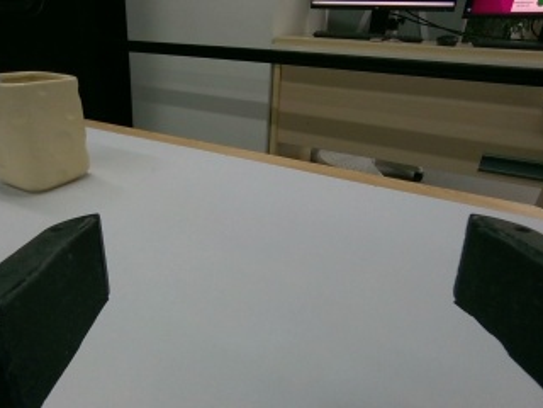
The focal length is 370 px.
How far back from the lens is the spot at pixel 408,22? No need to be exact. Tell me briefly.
The camera is 1.9 m from the spot at pixel 408,22.

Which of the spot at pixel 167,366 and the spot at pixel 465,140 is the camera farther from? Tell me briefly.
The spot at pixel 465,140 is the farther one.

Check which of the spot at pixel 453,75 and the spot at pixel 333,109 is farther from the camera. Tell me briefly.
The spot at pixel 333,109 is the farther one.

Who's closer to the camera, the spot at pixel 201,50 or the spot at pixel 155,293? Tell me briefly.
That's the spot at pixel 155,293.

